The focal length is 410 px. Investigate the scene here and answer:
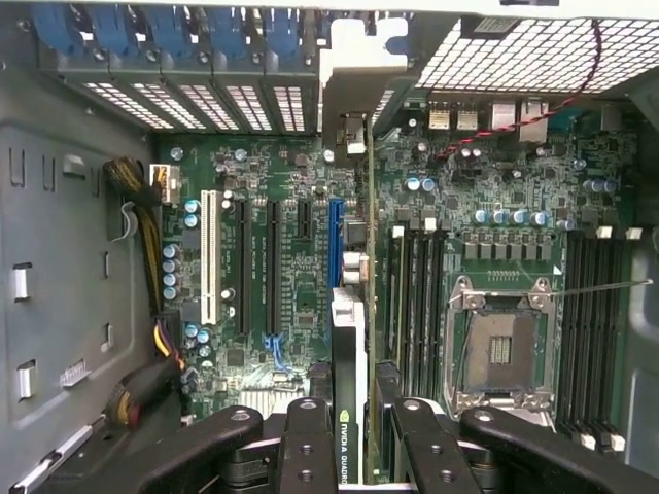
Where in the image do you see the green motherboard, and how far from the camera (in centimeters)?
(298, 176), 27.0 centimeters

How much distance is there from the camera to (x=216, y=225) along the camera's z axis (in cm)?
26.1

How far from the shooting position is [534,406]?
280mm

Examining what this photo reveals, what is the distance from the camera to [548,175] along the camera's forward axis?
0.898ft

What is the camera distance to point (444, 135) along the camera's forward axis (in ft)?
0.884

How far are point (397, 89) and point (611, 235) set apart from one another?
18.7 cm

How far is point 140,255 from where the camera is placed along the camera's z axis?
25.4 cm

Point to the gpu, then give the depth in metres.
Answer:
[347,349], 0.133 metres

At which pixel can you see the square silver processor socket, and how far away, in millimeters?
(501, 349), 280 millimeters

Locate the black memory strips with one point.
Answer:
[418, 297]

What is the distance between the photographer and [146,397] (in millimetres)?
213

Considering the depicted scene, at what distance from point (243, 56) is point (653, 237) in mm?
276

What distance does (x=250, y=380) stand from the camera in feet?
0.906

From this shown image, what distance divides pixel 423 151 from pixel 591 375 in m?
0.195

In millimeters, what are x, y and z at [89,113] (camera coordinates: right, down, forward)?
(-116, -67, 194)

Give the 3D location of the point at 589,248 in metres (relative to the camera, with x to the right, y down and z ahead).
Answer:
(0.177, -0.002, 0.273)

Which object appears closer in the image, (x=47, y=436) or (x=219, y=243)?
(x=47, y=436)

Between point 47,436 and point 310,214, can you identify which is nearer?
point 47,436

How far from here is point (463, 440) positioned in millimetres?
98

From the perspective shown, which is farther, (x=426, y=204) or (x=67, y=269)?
(x=426, y=204)

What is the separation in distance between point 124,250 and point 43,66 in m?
0.105
